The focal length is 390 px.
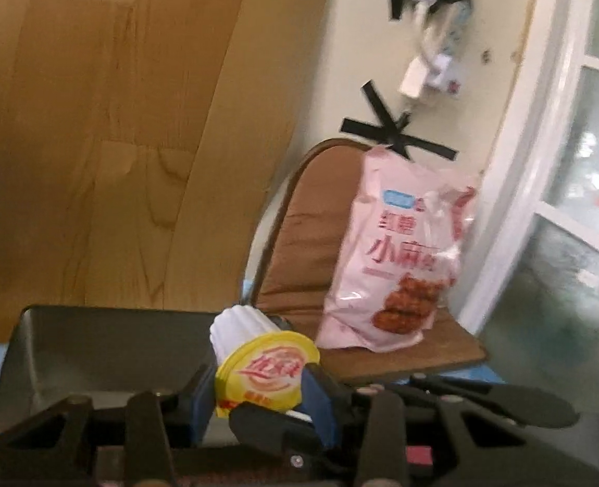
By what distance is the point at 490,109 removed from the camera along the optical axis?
56.2cm

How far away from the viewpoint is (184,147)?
0.34 metres

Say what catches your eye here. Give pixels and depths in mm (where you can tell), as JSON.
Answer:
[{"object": "open dark box", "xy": [111, 347]}, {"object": "pink snack bag", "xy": [403, 258], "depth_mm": 414}, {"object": "small white ribbed jelly cup", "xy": [266, 367], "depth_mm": 144}, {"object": "brown chair", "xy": [298, 238], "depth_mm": 449}]

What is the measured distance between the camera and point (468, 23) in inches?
18.14

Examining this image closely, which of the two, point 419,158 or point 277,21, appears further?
point 419,158

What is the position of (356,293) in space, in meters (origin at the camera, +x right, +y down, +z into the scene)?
(0.063, 0.055, 0.424)

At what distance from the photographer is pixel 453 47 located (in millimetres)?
411

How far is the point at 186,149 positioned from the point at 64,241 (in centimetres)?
14.4

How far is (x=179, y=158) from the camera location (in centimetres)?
33.7

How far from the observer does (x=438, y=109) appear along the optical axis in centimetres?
50.1

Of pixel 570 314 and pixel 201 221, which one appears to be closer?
pixel 201 221

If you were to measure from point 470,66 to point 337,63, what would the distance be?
0.25 m

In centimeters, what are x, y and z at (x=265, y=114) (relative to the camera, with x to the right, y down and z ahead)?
(-3.0, -12.3, 35.6)

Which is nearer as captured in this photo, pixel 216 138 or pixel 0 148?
pixel 0 148

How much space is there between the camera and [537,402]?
152 millimetres

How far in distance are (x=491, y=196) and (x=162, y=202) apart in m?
0.53

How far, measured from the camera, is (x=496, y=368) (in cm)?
59.5

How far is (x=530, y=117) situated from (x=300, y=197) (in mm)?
441
